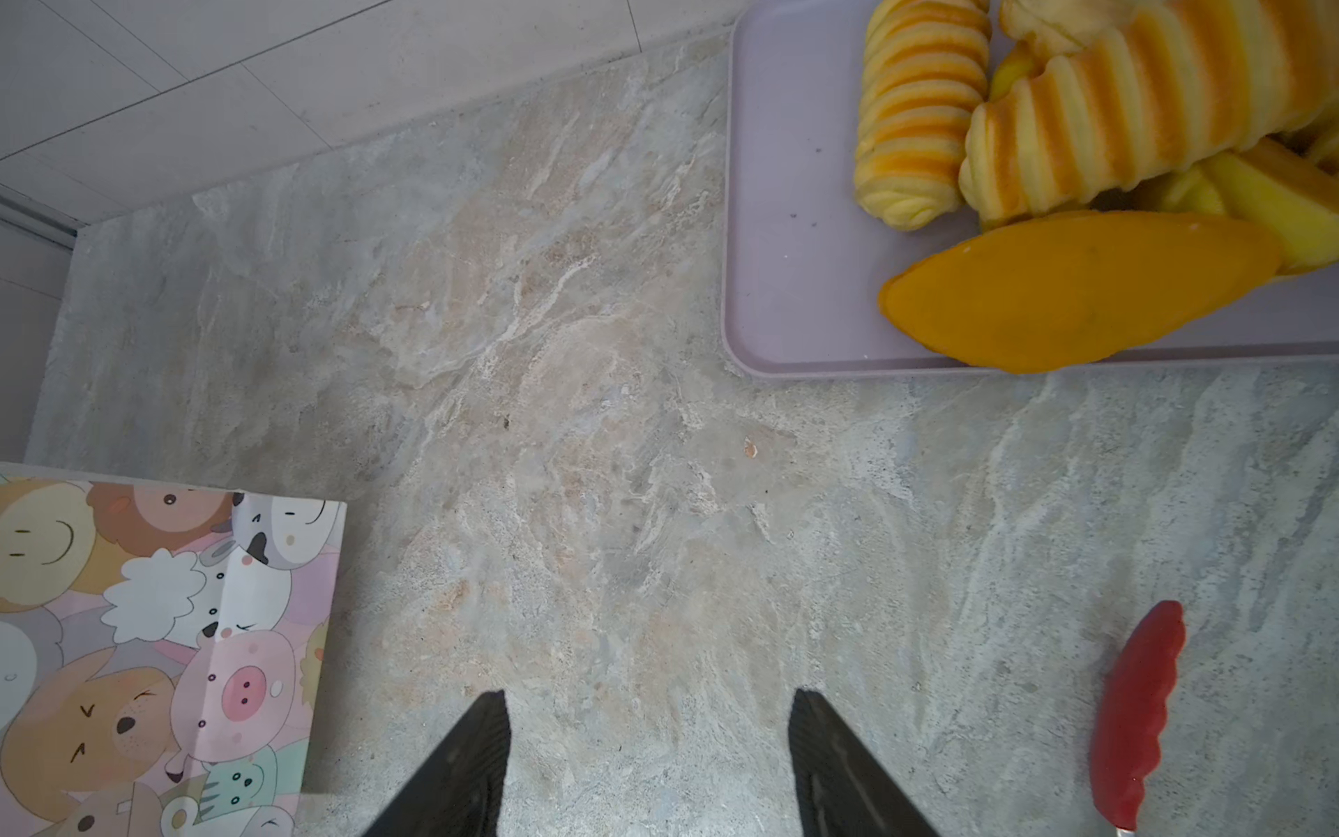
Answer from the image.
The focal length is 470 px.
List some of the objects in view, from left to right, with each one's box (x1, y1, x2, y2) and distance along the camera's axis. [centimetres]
light purple tray: [722, 0, 1339, 378], 30.2 cm
striped bread roll: [854, 0, 990, 230], 26.2 cm
yellow bread: [878, 211, 1280, 374], 21.2 cm
red tongs: [1090, 601, 1186, 836], 20.2 cm

